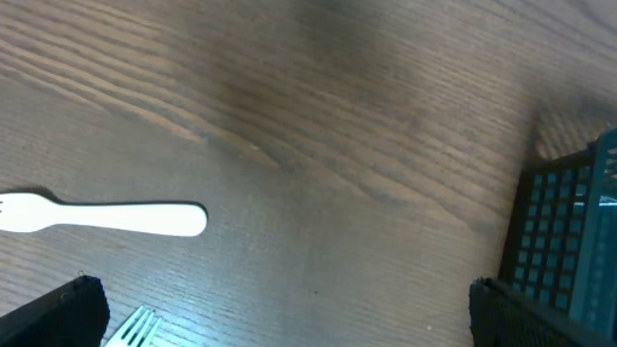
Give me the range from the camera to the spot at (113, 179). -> 27.9 cm.
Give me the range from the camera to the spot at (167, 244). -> 28.1 cm.
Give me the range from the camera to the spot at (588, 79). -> 36.6 cm.
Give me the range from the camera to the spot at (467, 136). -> 33.7 cm.
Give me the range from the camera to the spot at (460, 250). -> 32.4 cm.
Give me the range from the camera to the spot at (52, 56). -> 28.0 cm.
